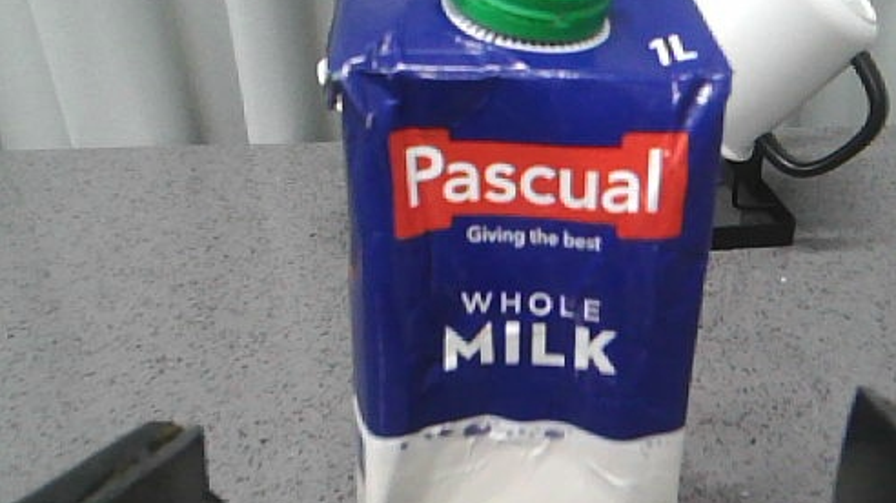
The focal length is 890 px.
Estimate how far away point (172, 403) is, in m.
0.377
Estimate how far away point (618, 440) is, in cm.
19.1
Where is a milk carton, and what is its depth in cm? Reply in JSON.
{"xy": [530, 73], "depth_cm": 15.7}
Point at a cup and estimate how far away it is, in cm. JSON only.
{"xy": [785, 10], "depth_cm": 39.1}
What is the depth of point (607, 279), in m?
0.174
